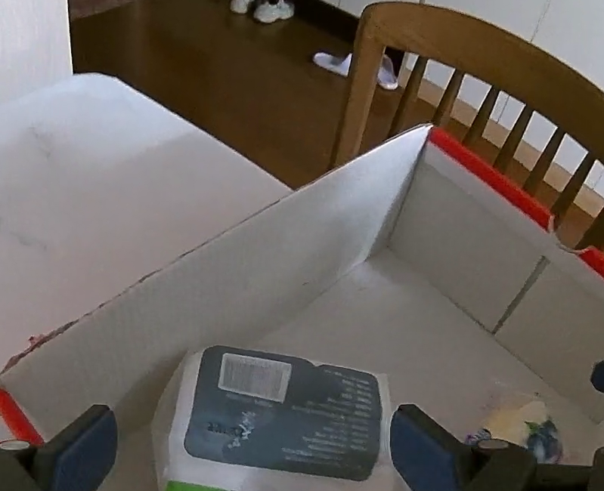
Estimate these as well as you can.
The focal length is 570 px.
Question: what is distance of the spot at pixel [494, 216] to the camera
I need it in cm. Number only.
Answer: 32.0

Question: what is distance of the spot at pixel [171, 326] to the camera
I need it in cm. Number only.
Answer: 24.8

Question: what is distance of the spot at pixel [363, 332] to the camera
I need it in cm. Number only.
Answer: 35.1

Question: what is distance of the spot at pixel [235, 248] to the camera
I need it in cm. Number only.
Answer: 25.3

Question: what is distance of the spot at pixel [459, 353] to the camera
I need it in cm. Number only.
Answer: 35.3

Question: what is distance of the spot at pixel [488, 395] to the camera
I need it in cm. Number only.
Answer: 33.3

